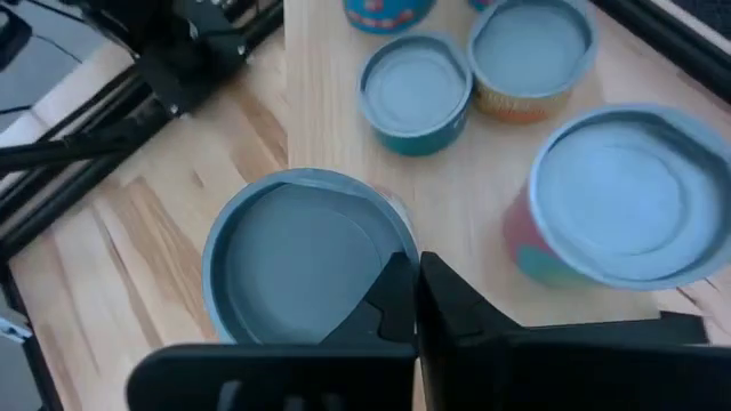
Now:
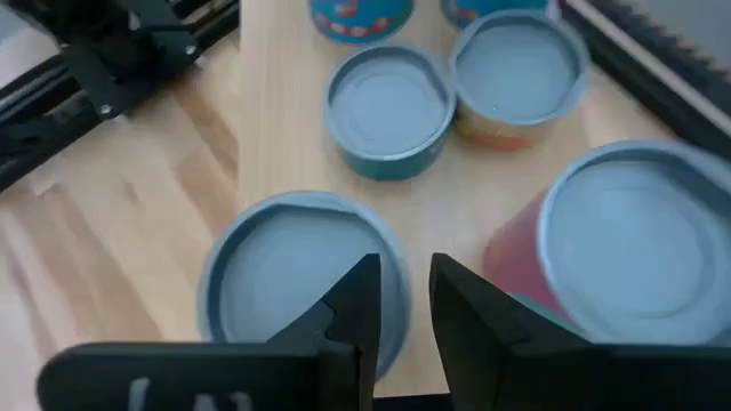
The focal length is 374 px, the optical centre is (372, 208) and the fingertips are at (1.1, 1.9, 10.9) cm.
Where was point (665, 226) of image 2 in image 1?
[645, 177]
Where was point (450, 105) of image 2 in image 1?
[468, 85]
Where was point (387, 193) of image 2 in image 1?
[416, 167]
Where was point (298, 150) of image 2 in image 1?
[339, 133]
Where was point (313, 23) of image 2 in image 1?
[347, 19]
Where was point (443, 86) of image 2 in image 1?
[462, 68]
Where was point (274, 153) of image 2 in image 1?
[319, 137]
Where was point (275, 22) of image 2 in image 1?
[315, 22]
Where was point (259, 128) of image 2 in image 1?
[306, 117]
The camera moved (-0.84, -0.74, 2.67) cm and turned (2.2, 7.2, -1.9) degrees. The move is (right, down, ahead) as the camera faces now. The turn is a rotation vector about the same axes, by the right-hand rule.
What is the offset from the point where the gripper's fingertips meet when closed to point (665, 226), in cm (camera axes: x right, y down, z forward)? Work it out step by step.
Same point in image 1: (645, 177)
Lens distortion: small
With the camera's turn undone = (645, 177) rotated by (-2.2, -7.2, 1.9) degrees = (579, 201)
Parallax in x = 579 − 665 = -86 px
Pixels from centre = 579 − 372 = 207 px
Depth = (focal length × move right − pixels from centre × move ahead) ÷ parallax = (374 × (-0.84) − 207 × 2.67) ÷ (-86) = (-314.16 − 552.69) ÷ (-86) = -866.85 ÷ (-86) = 10.1 cm
Right of the camera = (x − centre x) × depth ÷ focal length = (665 − 372) × 10.1 ÷ 374 = 7.9 cm
Down from the camera = (y − centre y) × depth ÷ focal length = (226 − 208) × 10.1 ÷ 374 = 0.5 cm
Offset = (right, down, depth) − fingertips = (7.9, 0.5, 10.1) − (1.1, 1.9, 10.9) = (6.8, -1.4, -0.8) cm
Between the fingers? no
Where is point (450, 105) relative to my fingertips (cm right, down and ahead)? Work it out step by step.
Same point in image 1: (468, 85)
Lens distortion: small
With the camera's turn undone = (468, 85) rotated by (-2.2, -7.2, 1.9) degrees = (422, 106)
Parallax in x = 422 − 450 = -28 px
Pixels from centre = 422 − 372 = 50 px
Depth = (focal length × move right − pixels from centre × move ahead) ÷ parallax = (374 × (-0.84) − 50 × 2.67) ÷ (-28) = (-314.16 − 133.5) ÷ (-28) = -447.66 ÷ (-28) = 16.0 cm
Right of the camera = (x − centre x) × depth ÷ focal length = (450 − 372) × 16.0 ÷ 374 = 3.3 cm
Down from the camera = (y − centre y) × depth ÷ focal length = (105 − 208) × 16.0 ÷ 374 = -4.4 cm
Offset = (right, down, depth) − fingertips = (3.3, -4.4, 16.0) − (1.1, 1.9, 10.9) = (2.2, -6.3, 5.1) cm
Between the fingers? no
